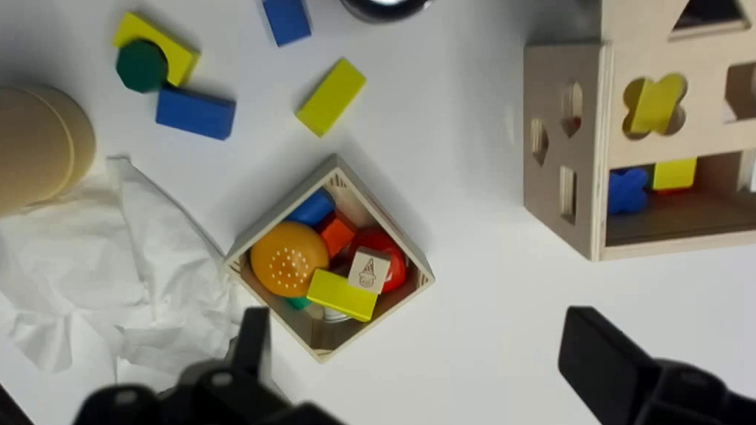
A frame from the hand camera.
Between the long yellow block at pixel (343,83) and the blue block at pixel (195,112), which would max() with key set to pixel x return, the long yellow block at pixel (343,83) or the blue block at pixel (195,112)?
Answer:
The long yellow block
If the blue block at pixel (195,112) stays put and the long yellow block at pixel (343,83) is nudged so they touch, which way is the long yellow block at pixel (343,83) nudged, right or left, as the camera sees it?
Answer:
Left
